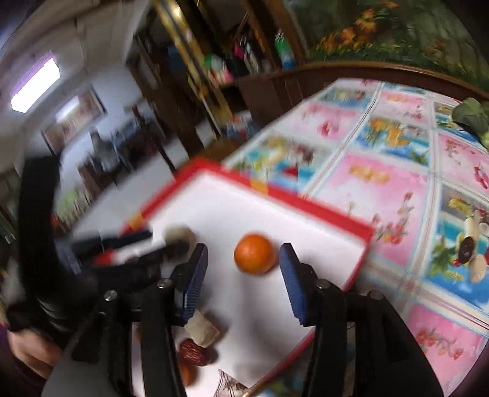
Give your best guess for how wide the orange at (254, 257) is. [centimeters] 3.3 centimeters
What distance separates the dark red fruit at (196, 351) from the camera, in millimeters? 101 millimeters
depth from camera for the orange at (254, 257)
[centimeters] 13.5 centimeters
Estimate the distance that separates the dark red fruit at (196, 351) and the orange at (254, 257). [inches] 3.4 inches
